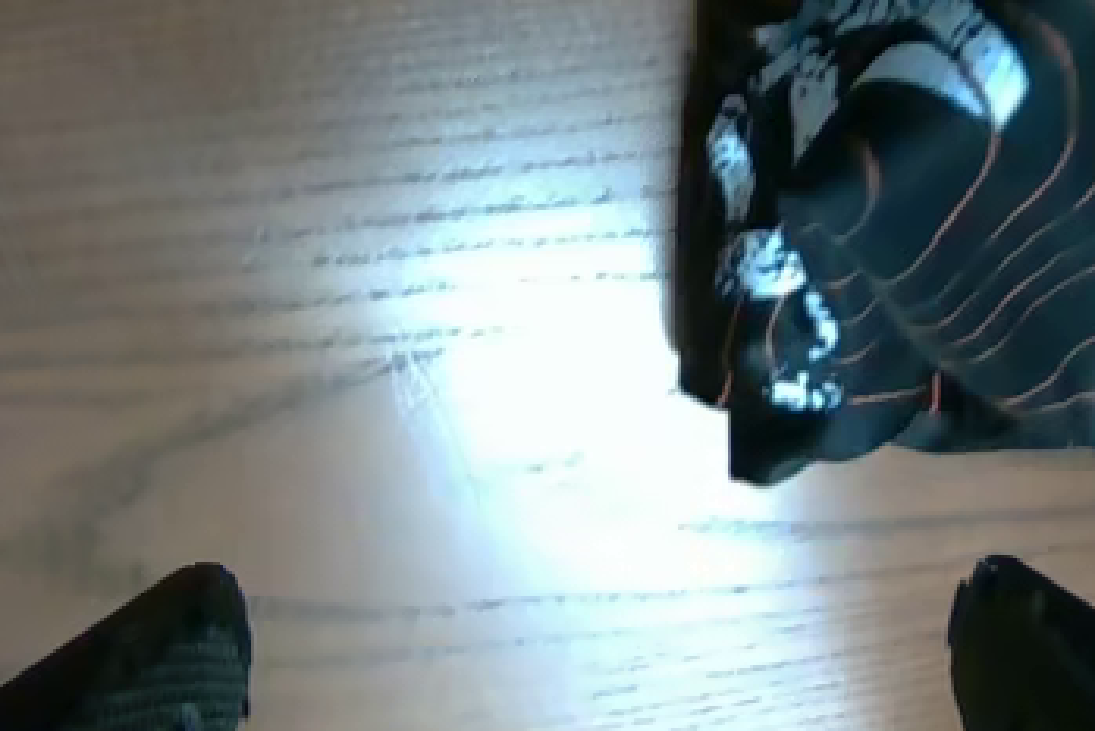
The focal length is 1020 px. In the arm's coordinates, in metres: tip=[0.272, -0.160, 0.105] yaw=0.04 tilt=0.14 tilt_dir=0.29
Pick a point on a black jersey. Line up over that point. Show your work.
Black jersey: pixel (1068, 158)
Where the gripper would land: (520, 184)
Error right in the image ≈ 0.075 m
Error up in the image ≈ 0.023 m
Image right, in the arm's axes = (cos(yaw), sin(yaw)) = (cos(0.04), sin(0.04)) = (0.999, 0.040)
Image up, in the arm's axes = (-sin(yaw), cos(yaw)) = (-0.040, 0.999)
Move = error right * image right + error up * image up = 0.075 * (0.999, 0.040) + 0.023 * (-0.040, 0.999) = (0.074, 0.026) m
Target = tip + move = (0.272, -0.160) + (0.074, 0.026) = (0.346, -0.134) m
Length of the move = sqrt(0.074^2 + 0.026^2) = 0.078 m
Already lined up (within 0.02 m)? 0.078 >= 0.02, so no
